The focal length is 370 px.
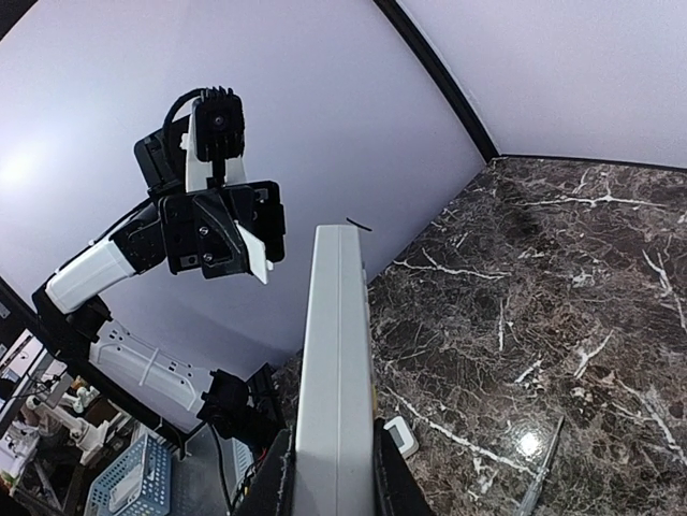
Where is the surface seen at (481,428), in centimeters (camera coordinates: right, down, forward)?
(16.6, 19.0, 36.0)

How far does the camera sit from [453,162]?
80.6 centimetres

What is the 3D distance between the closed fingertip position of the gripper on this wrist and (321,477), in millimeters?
21

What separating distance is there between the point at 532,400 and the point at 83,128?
827 mm

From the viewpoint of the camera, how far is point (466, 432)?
36.9 centimetres

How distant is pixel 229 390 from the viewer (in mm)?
528

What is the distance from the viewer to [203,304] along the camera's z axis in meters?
0.708

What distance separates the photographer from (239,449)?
60.3 centimetres

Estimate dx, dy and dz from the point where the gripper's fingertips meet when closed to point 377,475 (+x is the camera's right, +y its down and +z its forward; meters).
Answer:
(0.010, -0.003, -0.020)

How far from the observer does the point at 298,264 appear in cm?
75.0

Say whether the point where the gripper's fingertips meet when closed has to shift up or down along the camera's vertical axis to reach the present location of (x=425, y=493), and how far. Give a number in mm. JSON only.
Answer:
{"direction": "down", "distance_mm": 206}

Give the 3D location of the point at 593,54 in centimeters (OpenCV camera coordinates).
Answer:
(39.2, -30.7, 39.9)

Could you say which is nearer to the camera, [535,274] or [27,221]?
[535,274]

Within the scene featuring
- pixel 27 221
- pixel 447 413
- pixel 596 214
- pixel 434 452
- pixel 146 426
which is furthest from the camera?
pixel 146 426

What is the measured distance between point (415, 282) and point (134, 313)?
555mm

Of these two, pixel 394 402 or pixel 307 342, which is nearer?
pixel 307 342

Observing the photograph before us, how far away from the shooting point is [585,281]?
1.288 feet

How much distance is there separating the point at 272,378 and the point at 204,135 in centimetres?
58.8

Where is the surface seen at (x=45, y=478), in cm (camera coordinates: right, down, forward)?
(-257.4, 196.8, 217.6)

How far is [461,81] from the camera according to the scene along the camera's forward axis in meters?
0.723

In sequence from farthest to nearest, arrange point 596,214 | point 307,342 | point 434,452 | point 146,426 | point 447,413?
1. point 146,426
2. point 596,214
3. point 447,413
4. point 434,452
5. point 307,342

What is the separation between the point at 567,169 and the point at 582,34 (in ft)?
0.822

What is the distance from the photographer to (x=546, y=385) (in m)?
0.340

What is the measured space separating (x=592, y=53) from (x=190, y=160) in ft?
1.865

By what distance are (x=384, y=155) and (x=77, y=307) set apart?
634 millimetres

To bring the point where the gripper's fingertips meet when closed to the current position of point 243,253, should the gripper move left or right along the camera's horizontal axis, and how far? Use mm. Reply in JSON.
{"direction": "left", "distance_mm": 55}

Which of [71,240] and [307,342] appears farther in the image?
[71,240]
